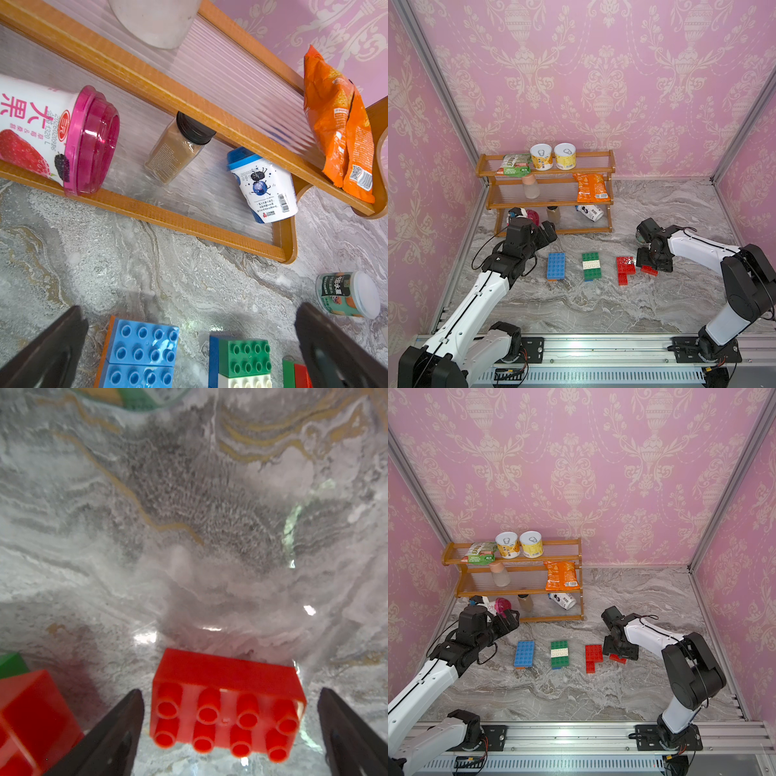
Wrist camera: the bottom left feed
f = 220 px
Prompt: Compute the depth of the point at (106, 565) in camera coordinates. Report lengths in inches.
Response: 3.9 inches

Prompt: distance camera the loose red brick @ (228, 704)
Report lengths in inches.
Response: 3.5 inches

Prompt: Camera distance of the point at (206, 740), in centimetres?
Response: 9.5 centimetres

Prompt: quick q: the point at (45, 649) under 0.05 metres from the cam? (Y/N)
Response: N

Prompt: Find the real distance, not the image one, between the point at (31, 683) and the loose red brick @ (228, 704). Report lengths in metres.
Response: 0.074 metres

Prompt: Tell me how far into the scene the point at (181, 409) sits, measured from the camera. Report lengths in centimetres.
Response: 7.4 centimetres

